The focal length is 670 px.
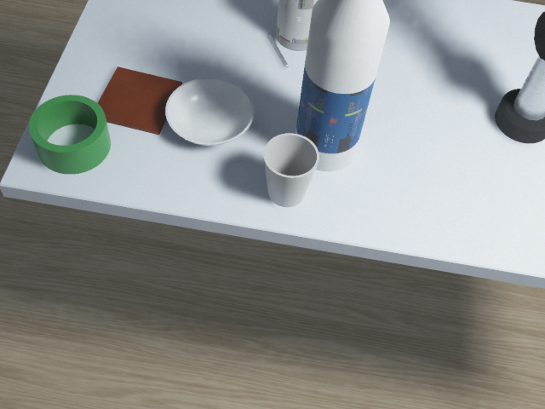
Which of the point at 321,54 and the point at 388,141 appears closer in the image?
the point at 321,54

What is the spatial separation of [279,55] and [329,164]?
0.224 metres

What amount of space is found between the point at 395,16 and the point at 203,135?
0.404m

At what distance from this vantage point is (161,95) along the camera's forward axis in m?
0.967

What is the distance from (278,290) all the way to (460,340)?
47.3 cm

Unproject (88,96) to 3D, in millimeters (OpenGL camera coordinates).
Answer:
(-264, 155, -965)

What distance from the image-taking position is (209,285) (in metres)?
1.716

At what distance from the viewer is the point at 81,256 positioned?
1.741 meters

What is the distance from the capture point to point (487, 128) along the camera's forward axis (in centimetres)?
97.7

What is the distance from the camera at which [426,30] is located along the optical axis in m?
1.086

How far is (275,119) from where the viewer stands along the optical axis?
96.2cm

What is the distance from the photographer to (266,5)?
3.595 feet

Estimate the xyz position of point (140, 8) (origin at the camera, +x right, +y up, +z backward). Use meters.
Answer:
(-0.210, 0.313, -1.073)

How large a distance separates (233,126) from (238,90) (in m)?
0.053

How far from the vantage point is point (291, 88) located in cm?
99.8

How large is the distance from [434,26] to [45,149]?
0.643 meters

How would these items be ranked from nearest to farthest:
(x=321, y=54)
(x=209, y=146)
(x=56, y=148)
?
(x=321, y=54) → (x=56, y=148) → (x=209, y=146)

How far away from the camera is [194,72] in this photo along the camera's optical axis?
3.291 feet

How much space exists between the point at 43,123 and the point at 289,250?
0.984 meters

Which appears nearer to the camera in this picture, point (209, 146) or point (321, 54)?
point (321, 54)

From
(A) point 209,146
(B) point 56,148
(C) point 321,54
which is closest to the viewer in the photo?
(C) point 321,54

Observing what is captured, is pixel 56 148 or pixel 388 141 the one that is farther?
pixel 388 141

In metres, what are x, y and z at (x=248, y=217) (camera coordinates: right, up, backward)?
(-0.031, -0.017, -0.868)
